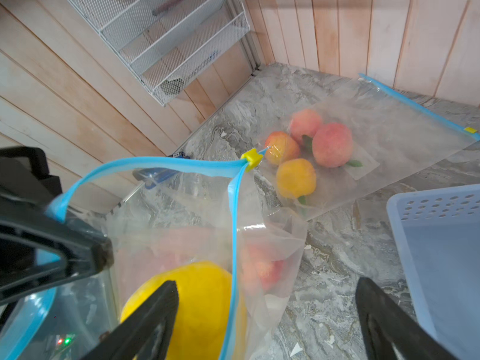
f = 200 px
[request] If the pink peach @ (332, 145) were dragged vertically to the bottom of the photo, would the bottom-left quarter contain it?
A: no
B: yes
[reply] A
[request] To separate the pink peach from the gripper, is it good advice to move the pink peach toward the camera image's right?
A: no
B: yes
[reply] B
